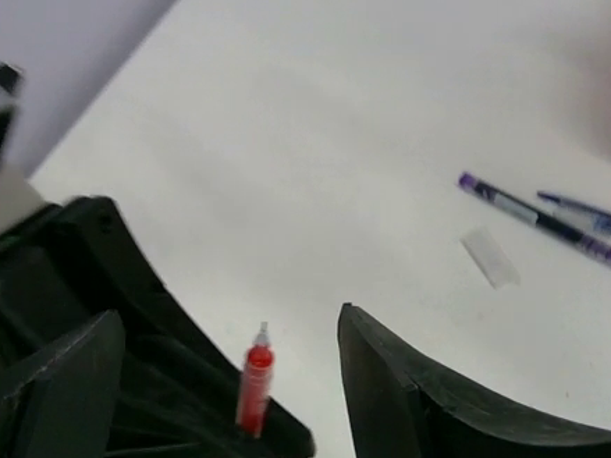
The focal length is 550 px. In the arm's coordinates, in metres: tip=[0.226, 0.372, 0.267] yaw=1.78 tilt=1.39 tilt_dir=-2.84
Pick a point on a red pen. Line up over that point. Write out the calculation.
Red pen: at (260, 357)
Spot straight below the gripper: (426, 443)
Offset right in the picture ≈ -0.006 m
Offset up in the picture ≈ -0.002 m
Picture right, in the arm's axes = (cos(yaw), sin(yaw)) = (cos(1.78), sin(1.78)) = (-0.208, 0.978)
Picture up, in the arm's axes = (-sin(yaw), cos(yaw)) = (-0.978, -0.208)
Move = offset right × picture right + offset up × picture up = -0.006 × (-0.208, 0.978) + (-0.002) × (-0.978, -0.208) = (0.003, -0.005) m
New position = tip + move = (0.226, 0.372) + (0.003, -0.005) = (0.229, 0.367) m
Length of the move = √(0.003² + (-0.005)²) = 0.006 m
Already lined up (within 0.02 m)? 0.006 < 0.02, so yes
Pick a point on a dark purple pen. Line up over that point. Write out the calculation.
Dark purple pen: at (590, 245)
Spot straight below the gripper: (426, 443)
Offset right in the picture ≈ 0.116 m
Offset up in the picture ≈ 0.101 m
Picture right, in the arm's axes = (cos(yaw), sin(yaw)) = (cos(1.78), sin(1.78)) = (-0.208, 0.978)
Picture up, in the arm's axes = (-sin(yaw), cos(yaw)) = (-0.978, -0.208)
Move = offset right × picture right + offset up × picture up = 0.116 × (-0.208, 0.978) + 0.101 × (-0.978, -0.208) = (-0.123, 0.092) m
New position = tip + move = (0.226, 0.372) + (-0.123, 0.092) = (0.103, 0.464) m
Length of the move = √((-0.123)² + 0.092²) = 0.154 m
Already lined up (within 0.02 m)? 0.154 ≥ 0.02, so no
